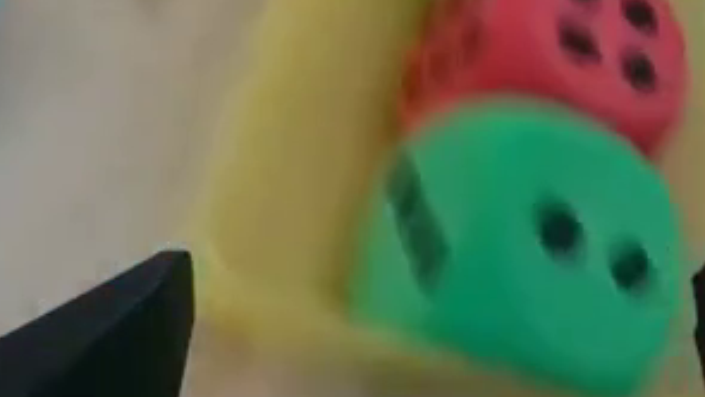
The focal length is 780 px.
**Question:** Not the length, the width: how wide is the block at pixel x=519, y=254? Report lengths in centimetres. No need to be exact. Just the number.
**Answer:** 10

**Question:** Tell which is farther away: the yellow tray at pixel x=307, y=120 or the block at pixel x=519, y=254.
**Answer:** yellow tray

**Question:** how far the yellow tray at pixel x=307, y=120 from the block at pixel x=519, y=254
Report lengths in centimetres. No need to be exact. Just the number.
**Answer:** 12

